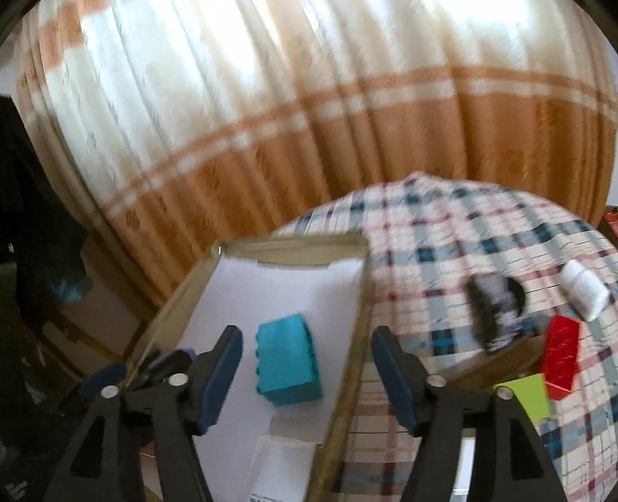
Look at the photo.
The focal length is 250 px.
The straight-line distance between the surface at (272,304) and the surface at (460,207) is 26.5 centimeters.
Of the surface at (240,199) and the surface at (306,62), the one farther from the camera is the surface at (240,199).
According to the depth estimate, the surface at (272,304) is 24.9 centimeters from the camera.
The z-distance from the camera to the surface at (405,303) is 21.6 centimeters.
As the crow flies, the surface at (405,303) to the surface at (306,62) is 48.1 centimeters.
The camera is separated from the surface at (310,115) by 48.4 centimeters.
